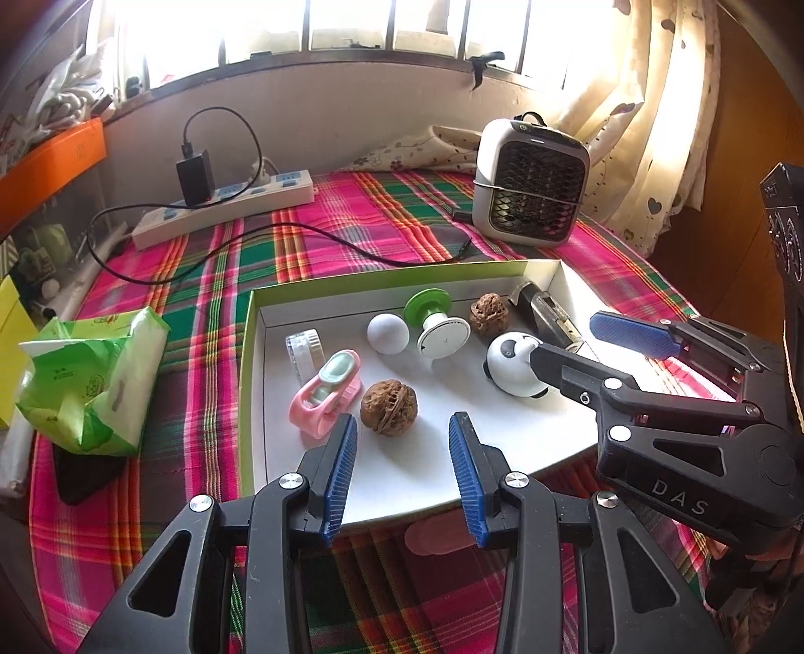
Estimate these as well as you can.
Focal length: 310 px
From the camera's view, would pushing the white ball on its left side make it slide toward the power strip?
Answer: no
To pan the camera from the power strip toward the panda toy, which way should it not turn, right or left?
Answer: left
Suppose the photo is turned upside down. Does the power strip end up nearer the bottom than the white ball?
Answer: yes
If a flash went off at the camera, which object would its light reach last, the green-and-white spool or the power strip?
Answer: the power strip
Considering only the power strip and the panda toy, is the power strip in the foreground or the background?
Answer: the background
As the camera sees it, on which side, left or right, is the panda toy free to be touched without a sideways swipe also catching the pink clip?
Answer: right
